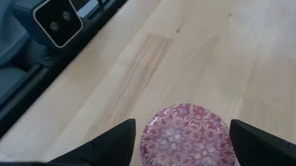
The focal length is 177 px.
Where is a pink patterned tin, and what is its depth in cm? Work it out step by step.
Position in the image: (185, 143)
Endpoints: (142, 160), (230, 141)
Apparent size = sqrt((230 - 142)^2 + (160 - 141)^2) = 90 px
Real size: about 5.4 cm
Distance from the camera = focal length * real size / apparent size = 177 * 5.4 / 90 = 10.6 cm
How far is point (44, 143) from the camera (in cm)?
15.0
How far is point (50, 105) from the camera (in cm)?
16.8
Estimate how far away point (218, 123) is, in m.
0.111
